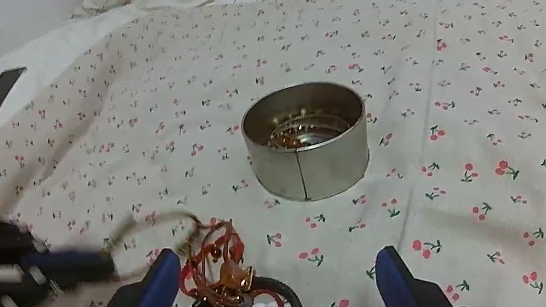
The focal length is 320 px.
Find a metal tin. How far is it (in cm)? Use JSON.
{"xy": [304, 134], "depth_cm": 27.9}
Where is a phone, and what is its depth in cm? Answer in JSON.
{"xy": [15, 74], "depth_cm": 43.8}
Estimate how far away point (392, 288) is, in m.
0.101
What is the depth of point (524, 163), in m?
0.179
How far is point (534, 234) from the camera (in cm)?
14.9
